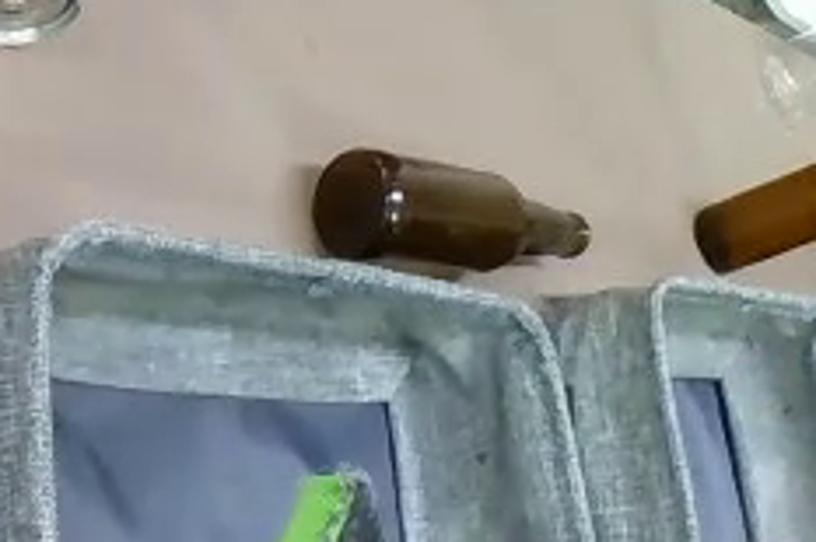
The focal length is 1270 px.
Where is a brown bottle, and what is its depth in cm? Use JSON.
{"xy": [379, 204], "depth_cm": 58.7}
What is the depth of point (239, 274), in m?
0.458
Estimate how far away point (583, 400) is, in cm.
62.7
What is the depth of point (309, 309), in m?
0.522
